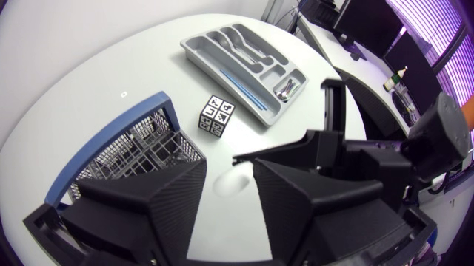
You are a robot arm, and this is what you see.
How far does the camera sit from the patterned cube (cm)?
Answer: 35.2 cm
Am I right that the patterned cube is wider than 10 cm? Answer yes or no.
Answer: No
